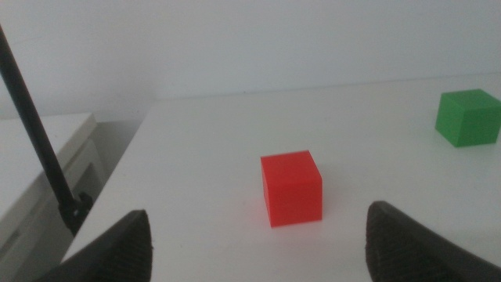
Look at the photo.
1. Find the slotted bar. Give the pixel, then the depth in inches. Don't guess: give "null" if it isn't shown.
null
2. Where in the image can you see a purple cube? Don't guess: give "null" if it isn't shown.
null
